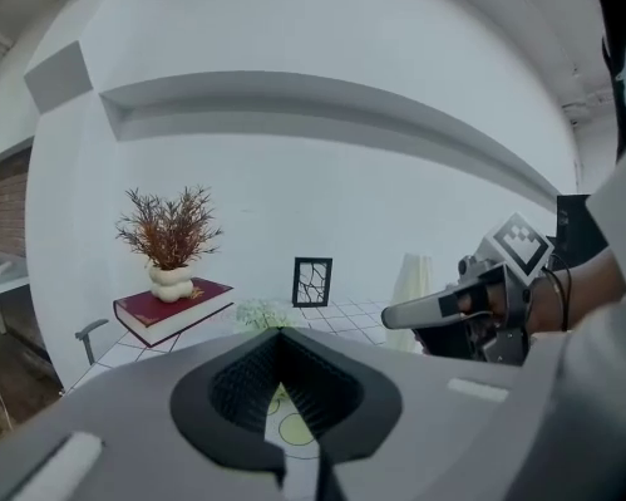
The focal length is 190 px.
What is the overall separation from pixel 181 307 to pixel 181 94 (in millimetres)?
735

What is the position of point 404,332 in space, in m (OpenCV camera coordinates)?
(0.166, 0.145, 0.319)

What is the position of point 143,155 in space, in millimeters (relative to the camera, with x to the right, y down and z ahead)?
(-638, -365, 496)

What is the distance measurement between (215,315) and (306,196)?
0.494 meters

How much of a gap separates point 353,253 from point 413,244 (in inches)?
11.83

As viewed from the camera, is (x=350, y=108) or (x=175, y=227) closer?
(x=175, y=227)

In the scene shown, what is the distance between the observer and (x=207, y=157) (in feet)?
1.855

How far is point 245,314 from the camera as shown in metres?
0.280

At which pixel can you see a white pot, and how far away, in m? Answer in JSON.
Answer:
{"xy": [172, 285], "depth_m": 0.353}

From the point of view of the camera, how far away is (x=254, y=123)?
586mm

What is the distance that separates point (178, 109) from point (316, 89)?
534 mm

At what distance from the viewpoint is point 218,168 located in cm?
58.2

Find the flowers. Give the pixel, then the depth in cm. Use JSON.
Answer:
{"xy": [261, 318], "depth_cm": 27.6}

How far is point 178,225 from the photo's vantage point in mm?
354

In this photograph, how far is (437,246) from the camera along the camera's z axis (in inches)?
33.71

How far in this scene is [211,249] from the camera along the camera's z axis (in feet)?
2.009

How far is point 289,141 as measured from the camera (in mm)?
628

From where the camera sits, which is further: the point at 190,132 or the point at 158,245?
the point at 190,132

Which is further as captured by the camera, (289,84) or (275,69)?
(289,84)
